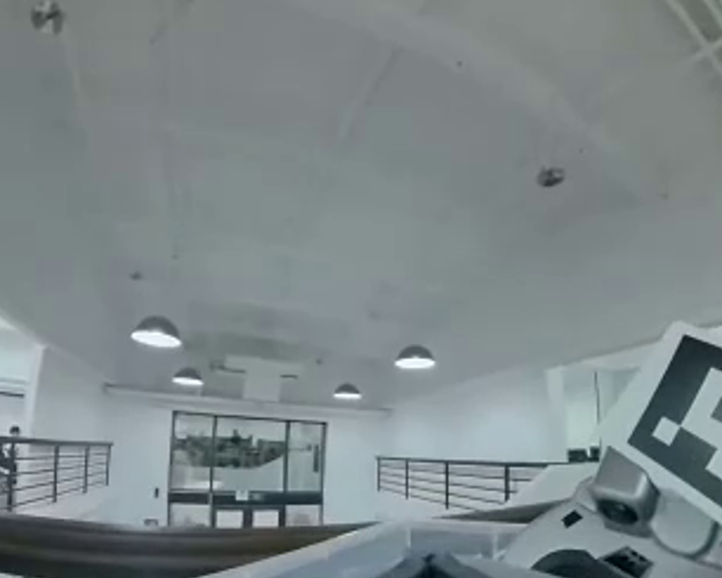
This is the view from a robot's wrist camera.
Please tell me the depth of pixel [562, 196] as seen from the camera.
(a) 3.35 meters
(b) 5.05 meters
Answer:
a
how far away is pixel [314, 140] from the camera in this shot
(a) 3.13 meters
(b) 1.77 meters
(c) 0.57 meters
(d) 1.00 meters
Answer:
a
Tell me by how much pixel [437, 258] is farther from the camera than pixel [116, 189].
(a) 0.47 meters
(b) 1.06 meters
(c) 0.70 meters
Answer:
b
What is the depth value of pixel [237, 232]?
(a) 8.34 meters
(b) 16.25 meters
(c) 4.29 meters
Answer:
c
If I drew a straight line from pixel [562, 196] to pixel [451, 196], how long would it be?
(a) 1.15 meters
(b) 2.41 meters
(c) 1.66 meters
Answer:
a
